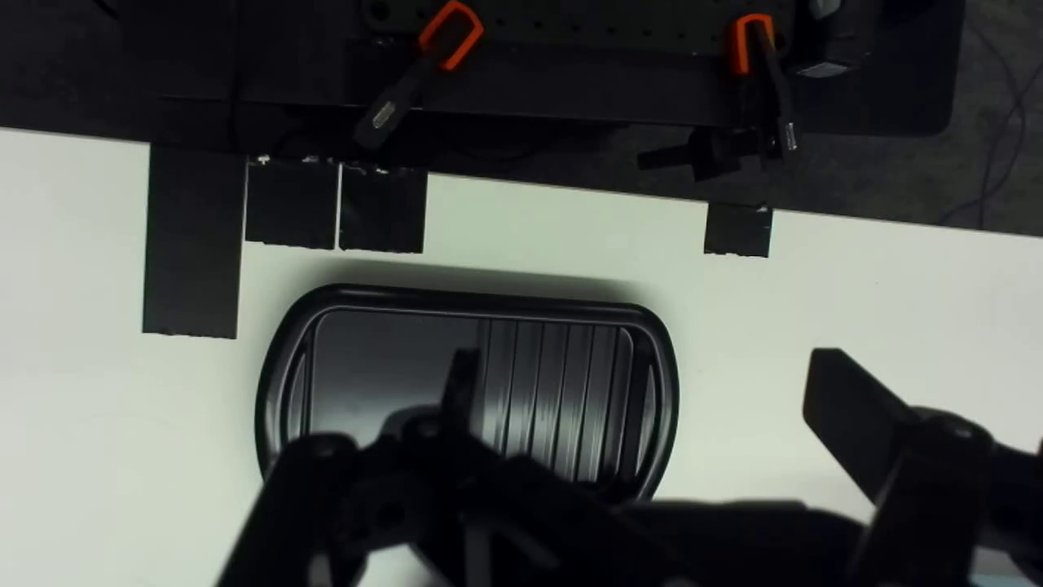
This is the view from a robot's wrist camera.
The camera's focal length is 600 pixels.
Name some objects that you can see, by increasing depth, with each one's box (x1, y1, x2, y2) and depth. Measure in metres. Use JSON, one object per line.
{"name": "black tape strip", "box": [143, 146, 245, 338], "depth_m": 0.349}
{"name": "black tape strip", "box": [245, 158, 339, 249], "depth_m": 0.357}
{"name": "black tape strip", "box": [340, 163, 428, 253], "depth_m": 0.368}
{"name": "black tray", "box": [256, 285, 678, 502], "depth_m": 0.408}
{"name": "black tape strip", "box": [704, 203, 773, 258], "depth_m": 0.420}
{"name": "orange and black clamp", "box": [728, 14, 798, 159], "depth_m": 0.439}

